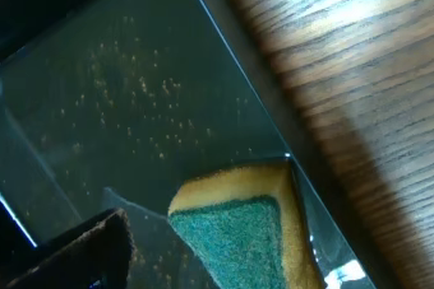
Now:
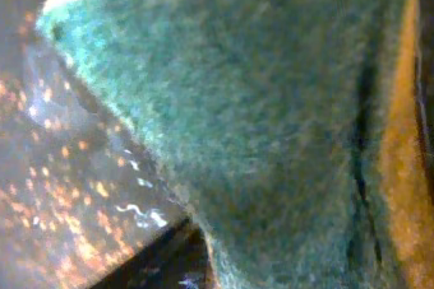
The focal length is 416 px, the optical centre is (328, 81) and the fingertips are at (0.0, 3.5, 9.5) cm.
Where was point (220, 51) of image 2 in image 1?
[222, 230]
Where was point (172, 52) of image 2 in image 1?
[209, 230]
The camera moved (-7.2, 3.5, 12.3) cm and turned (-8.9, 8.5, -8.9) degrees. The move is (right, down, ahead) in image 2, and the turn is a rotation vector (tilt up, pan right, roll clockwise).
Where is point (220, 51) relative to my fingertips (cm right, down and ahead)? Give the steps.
In image 1: (222, 230)
Lens distortion: small
Corrected for the turn = (222, 230) rotated by (8.9, -8.5, 8.9) degrees = (142, 144)
Parallax in y = 144 − 51 = 93 px
Pixels from centre = 144 − 81 = 63 px
Depth = (focal length × move down − pixels from centre × move ahead) / parallax = (416 × 3.5 − 63 × 12.3) / 93 = (1456 − 774.9) / 93 = 681.1 / 93 = 7.3 cm
Right of the camera = (x − centre x) × depth / focal length = (220 − 328) × 7.3 / 416 = -1.9 cm
Down from the camera = (y − centre y) × depth / focal length = (51 − 81) × 7.3 / 416 = -0.5 cm
Offset = (right, down, depth) − fingertips = (-1.9, -0.5, 7.3) − (0.0, 3.5, 9.5) = (-1.9, -4.0, -2.2) cm
Is that point where the fingertips would close? no
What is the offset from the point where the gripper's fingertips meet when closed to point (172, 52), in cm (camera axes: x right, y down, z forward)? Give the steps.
In image 1: (209, 230)
Lens distortion: small
Corrected for the turn = (209, 230) rotated by (8.9, -8.5, 8.9) degrees = (128, 142)
Parallax in y = 142 − 52 = 90 px
Pixels from centre = 142 − 81 = 61 px
Depth = (focal length × move down − pixels from centre × move ahead) / parallax = (416 × 3.5 − 61 × 12.3) / 90 = (1456 − 750.3) / 90 = 705.7 / 90 = 7.8 cm
Right of the camera = (x − centre x) × depth / focal length = (172 − 328) × 7.8 / 416 = -2.9 cm
Down from the camera = (y − centre y) × depth / focal length = (52 − 81) × 7.8 / 416 = -0.5 cm
Offset = (right, down, depth) − fingertips = (-2.9, -0.5, 7.8) − (0.0, 3.5, 9.5) = (-2.9, -4.0, -1.7) cm
Is that point where the fingertips would close? no
